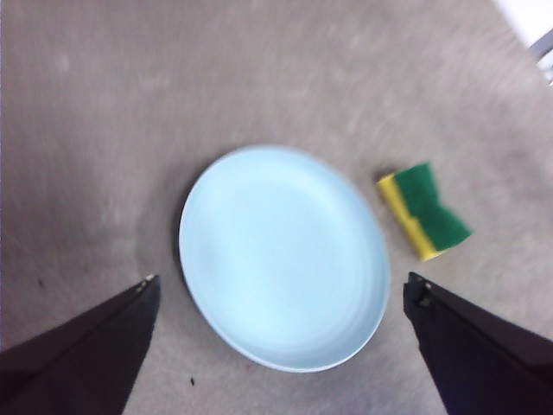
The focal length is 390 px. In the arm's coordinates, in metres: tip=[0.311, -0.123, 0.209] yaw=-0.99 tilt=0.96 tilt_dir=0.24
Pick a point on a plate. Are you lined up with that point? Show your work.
Plate: pixel (285, 257)
Going straight down, the gripper lands at: (166, 377)
Gap right in the picture ~ 0.091 m
Gap up in the picture ~ 0.104 m
Picture right, in the arm's axes = (cos(yaw), sin(yaw)) = (cos(-0.99), sin(-0.99)) = (0.549, -0.836)
Picture up, in the arm's axes = (-sin(yaw), cos(yaw)) = (0.836, 0.549)
Move = gap right * picture right + gap up * picture up = 0.091 * (0.549, -0.836) + 0.104 * (0.836, 0.549) = (0.137, -0.019) m
New position = tip + move = (0.311, -0.123) + (0.137, -0.019) = (0.448, -0.142) m
Length of the move = sqrt(0.137**2 + (-0.019)**2) = 0.138 m
Lined up (within 0.02 m)? 0.138 >= 0.02, so no
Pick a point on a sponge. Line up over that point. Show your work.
Sponge: pixel (435, 229)
Going straight down, the gripper lands at: (166, 377)
Gap right in the picture ~ 0.263 m
Gap up in the picture ~ 0.159 m
Picture right, in the arm's axes = (cos(yaw), sin(yaw)) = (cos(-0.99), sin(-0.99)) = (0.549, -0.836)
Picture up, in the arm's axes = (-sin(yaw), cos(yaw)) = (0.836, 0.549)
Move = gap right * picture right + gap up * picture up = 0.263 * (0.549, -0.836) + 0.159 * (0.836, 0.549) = (0.277, -0.133) m
New position = tip + move = (0.311, -0.123) + (0.277, -0.133) = (0.588, -0.256) m
Length of the move = sqrt(0.277**2 + (-0.133)**2) = 0.307 m
Lined up before moving (within 0.02 m)? 0.307 >= 0.02, so no
